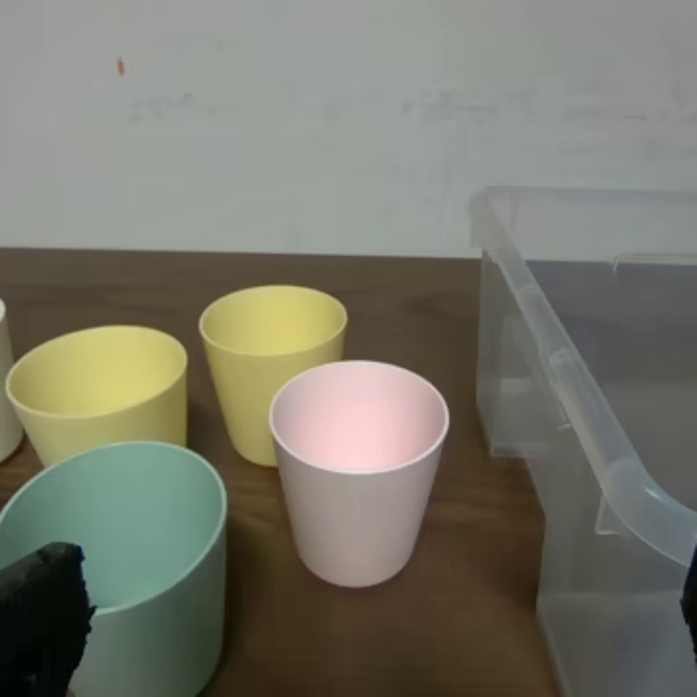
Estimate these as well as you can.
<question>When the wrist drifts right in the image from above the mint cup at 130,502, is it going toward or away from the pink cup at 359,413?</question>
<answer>toward</answer>
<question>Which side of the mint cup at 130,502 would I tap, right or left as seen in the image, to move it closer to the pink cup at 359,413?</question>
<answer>left</answer>
